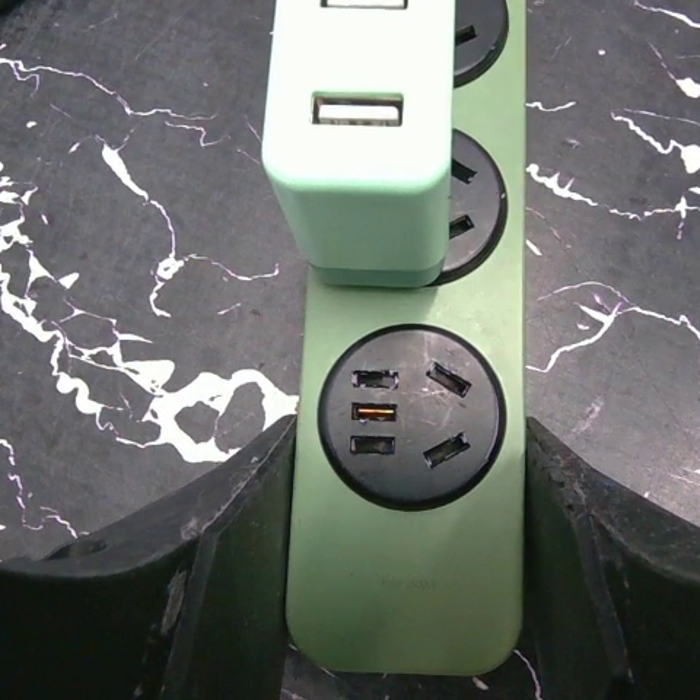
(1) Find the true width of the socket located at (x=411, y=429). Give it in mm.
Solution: 35 millimetres
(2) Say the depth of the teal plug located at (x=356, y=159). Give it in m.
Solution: 0.082 metres
